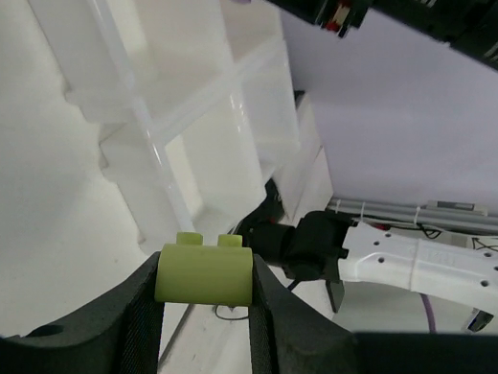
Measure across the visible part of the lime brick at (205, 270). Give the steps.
Physical size ≈ 2.0 cm
Edge pixels: (203, 304), (207, 246)
Apparent size = sqrt((207 - 203)^2 + (304 - 246)^2) = 58 px
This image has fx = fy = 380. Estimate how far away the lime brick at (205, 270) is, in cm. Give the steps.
Depth = focal length * physical size / apparent size = 380 * 2.0 / 58 = 13.1 cm
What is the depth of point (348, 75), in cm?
59.9
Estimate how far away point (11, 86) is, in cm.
26.0
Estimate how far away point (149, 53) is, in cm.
35.5
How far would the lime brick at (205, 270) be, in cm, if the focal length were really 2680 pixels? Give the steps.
Depth = focal length * physical size / apparent size = 2680 * 2.0 / 58 = 92.4 cm
